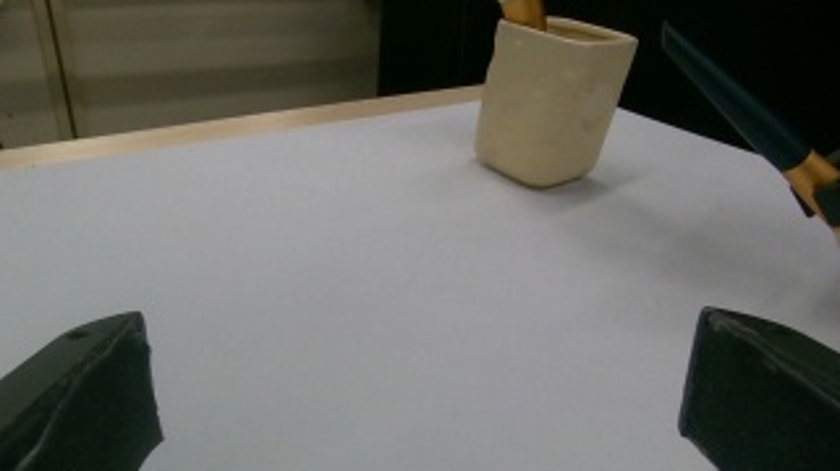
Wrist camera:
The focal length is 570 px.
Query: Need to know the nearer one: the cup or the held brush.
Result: held brush
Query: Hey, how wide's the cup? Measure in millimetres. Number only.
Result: 98
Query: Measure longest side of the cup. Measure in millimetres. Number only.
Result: 139
